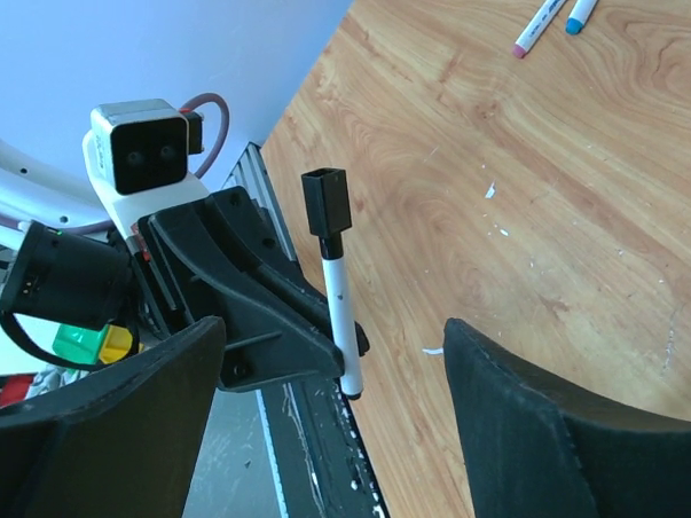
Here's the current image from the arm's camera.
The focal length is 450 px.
**The white-barrelled marker near (326,186): how far in front of the fingers, along the direction the hand points? I need it in cm. Leave out the unit.**
4.1

**In the left-right direction, how far is the white-barrelled marker near (326,186) from the fingers? I need it in cm. Leave out the unit. Use signs: + is right.**
-0.3

